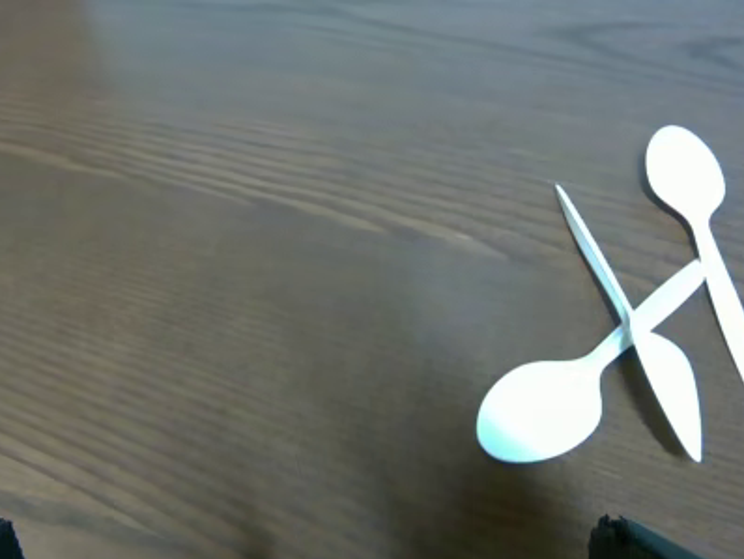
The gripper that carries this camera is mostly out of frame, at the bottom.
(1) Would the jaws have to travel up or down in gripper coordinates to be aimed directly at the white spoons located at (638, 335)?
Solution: down
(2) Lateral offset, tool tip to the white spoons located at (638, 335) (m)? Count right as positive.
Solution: 0.140
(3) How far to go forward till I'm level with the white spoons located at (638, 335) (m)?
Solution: 0.153
